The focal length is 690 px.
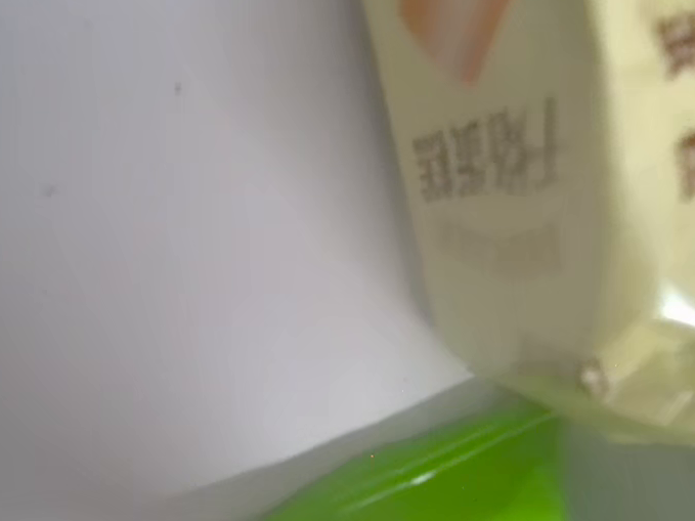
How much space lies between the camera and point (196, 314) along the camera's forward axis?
0.089m

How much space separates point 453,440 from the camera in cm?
9.7

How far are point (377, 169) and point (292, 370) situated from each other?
0.028 metres

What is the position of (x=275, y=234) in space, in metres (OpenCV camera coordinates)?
(-0.010, -0.002, 0.092)

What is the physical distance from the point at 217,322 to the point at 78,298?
17 mm

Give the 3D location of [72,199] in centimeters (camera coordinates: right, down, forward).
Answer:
(-3.3, -0.6, 8.4)

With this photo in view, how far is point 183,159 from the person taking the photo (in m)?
0.088

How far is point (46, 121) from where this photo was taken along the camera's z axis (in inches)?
3.25

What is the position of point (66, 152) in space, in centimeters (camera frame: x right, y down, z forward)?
(-3.3, -1.1, 8.3)

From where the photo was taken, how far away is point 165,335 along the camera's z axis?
0.289 ft

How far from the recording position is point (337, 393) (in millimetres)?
97

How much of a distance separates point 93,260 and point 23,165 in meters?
0.013

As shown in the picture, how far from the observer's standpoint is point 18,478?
3.26 inches

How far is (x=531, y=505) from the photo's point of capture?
9.5 cm

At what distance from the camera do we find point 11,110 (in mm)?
81

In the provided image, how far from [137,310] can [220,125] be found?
2.4 cm
